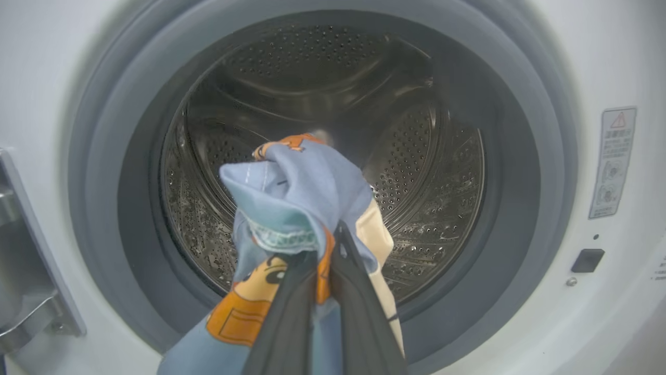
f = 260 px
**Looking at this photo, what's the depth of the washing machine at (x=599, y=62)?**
approx. 0.135 m

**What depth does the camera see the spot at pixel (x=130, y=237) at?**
approx. 0.160 m

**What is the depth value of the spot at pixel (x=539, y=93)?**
approx. 0.136 m

